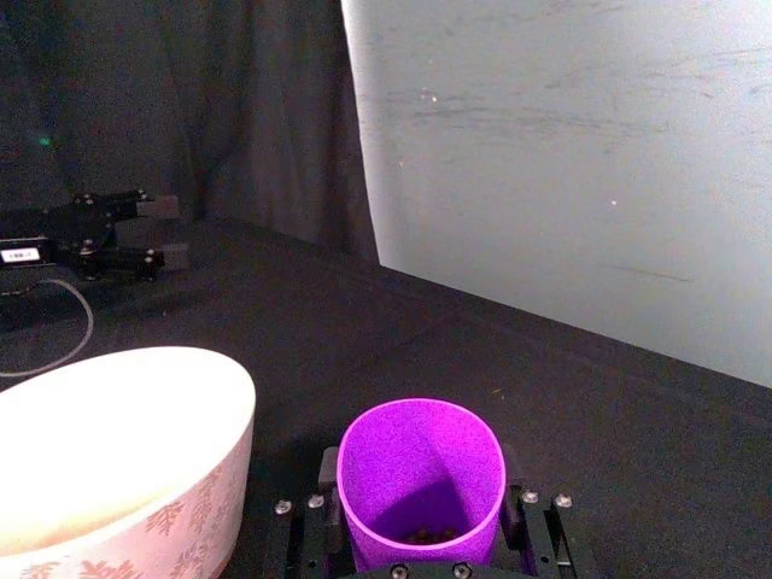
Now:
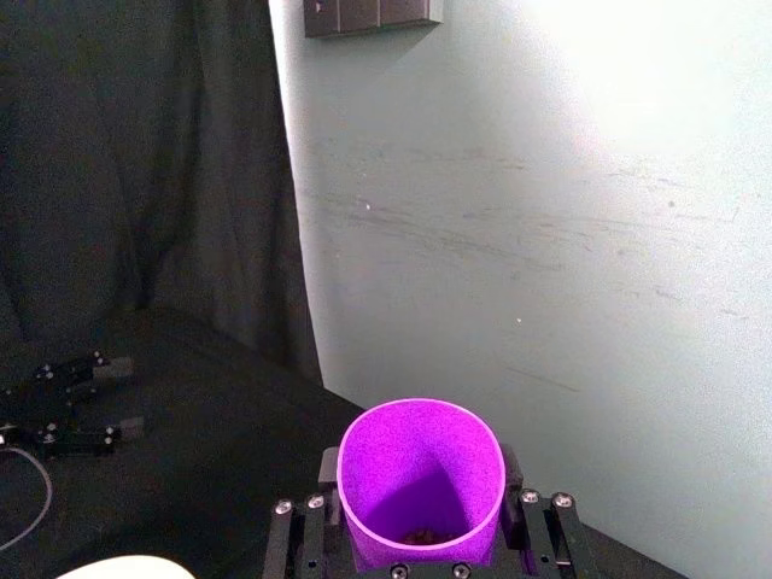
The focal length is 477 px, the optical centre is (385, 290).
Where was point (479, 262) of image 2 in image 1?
[565, 139]
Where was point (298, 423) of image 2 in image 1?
[363, 295]
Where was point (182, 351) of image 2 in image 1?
[240, 246]
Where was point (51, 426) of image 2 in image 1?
[88, 241]
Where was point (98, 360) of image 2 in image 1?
[141, 195]
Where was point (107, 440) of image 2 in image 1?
[148, 260]
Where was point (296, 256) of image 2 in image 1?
[357, 160]
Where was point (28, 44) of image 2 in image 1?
out of view
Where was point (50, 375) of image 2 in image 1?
[89, 202]
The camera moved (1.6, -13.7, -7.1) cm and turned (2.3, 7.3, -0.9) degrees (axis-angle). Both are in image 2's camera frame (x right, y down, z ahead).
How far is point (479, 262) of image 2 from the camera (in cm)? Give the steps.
In image 1: (565, 139)
Lens distortion: small
With the camera's turn undone = (565, 139) rotated by (-2.3, -7.3, 0.9) degrees = (499, 167)
Shift in y = 167 - 262 = -95 px
Pixels from centre = 167 - 290 = -123 px
Depth = (focal length · move down - pixels from centre · move ahead) / shift = (477 · (-13.7) - (-123) · (-7.1)) / (-95) = (-6534.9 - 873.3) / (-95) = -7408.2 / (-95) = 78.0 cm
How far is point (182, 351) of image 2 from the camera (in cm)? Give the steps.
In image 1: (240, 246)
Lens distortion: small
With the camera's turn undone = (240, 246) rotated by (-2.3, -7.3, 0.9) degrees = (172, 261)
Shift in y = 261 - 351 = -90 px
Pixels from centre = 261 - 290 = -29 px
Depth = (focal length · move down - pixels from centre · move ahead) / shift = (477 · (-13.7) - (-29) · (-7.1)) / (-90) = (-6534.9 - 205.9) / (-90) = -6740.8 / (-90) = 74.9 cm
